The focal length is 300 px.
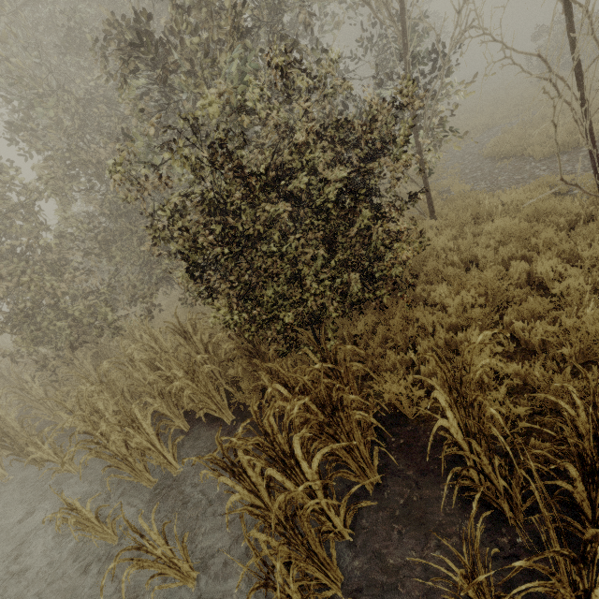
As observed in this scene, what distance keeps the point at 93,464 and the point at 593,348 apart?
8548mm

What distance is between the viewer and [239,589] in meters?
3.23

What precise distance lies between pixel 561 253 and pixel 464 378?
3407mm

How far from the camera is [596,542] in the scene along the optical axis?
128cm

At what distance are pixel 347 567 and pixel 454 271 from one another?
4971mm

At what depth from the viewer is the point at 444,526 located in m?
2.92

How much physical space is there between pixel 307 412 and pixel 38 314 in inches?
325

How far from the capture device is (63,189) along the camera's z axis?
7.71m

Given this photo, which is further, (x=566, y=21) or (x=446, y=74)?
(x=446, y=74)

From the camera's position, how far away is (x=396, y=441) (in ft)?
12.5

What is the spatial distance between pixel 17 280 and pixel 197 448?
5.85m

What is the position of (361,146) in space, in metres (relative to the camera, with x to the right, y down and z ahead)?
(0.89, -2.18, 4.26)

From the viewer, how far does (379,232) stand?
4.39 meters

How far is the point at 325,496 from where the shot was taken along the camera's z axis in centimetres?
276

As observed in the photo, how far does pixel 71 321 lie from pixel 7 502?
12.9 ft

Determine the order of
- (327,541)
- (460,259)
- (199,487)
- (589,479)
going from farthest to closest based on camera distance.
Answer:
(460,259), (199,487), (327,541), (589,479)

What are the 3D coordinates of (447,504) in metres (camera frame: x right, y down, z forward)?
(1.51, 2.09, 3.05)

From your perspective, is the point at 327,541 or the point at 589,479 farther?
the point at 327,541

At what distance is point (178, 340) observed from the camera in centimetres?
591

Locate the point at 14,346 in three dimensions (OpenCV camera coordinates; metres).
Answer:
(-6.94, 1.15, 7.30)

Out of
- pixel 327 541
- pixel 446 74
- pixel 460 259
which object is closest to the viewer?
pixel 327 541

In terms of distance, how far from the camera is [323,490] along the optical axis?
2717 millimetres
